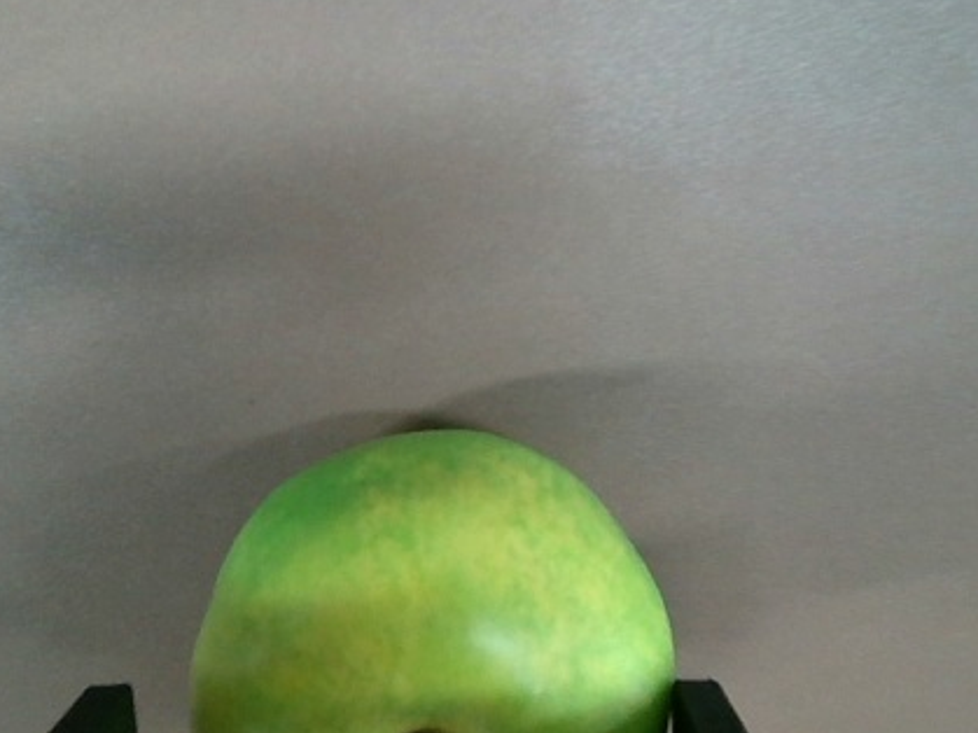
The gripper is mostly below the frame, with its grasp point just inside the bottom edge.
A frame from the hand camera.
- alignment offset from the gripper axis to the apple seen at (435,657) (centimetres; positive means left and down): -1, -2
